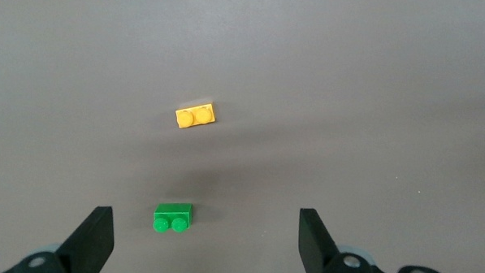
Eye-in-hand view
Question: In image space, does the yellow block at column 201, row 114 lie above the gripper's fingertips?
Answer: yes

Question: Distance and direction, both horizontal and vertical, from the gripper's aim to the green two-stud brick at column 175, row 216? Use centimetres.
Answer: 8.4 centimeters to the left; 18.7 centimeters down

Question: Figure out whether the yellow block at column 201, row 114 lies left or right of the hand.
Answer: left

